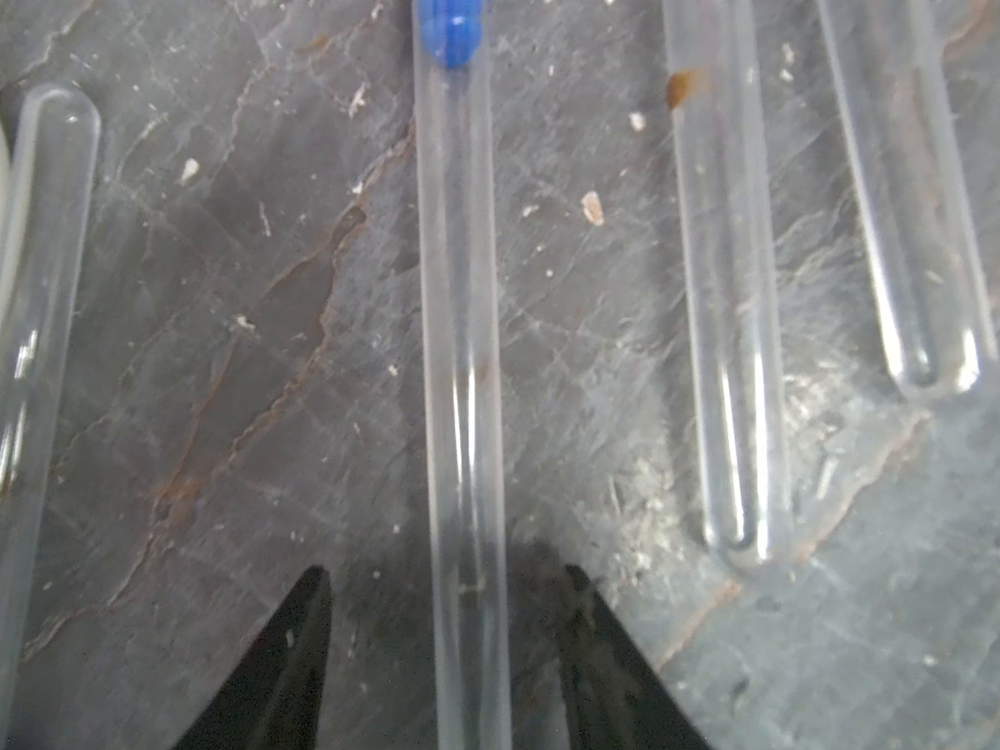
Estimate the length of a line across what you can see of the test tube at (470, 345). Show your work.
Actual span ≈ 1.5 cm
Edge pixels: (423, 347), (497, 345)
Apparent span = √((497 - 423)² + (347 - 345)²) = 74 px
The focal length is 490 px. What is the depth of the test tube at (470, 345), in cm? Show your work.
Depth = focal length × actual span / apparent span = 490 × 1.5 / 74 = 9.9 cm
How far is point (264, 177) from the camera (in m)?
0.108
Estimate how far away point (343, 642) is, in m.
0.101
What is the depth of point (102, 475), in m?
0.108
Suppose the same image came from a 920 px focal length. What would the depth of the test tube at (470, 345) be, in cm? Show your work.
Depth = focal length × actual span / apparent span = 920 × 1.5 / 74 = 18.6 cm
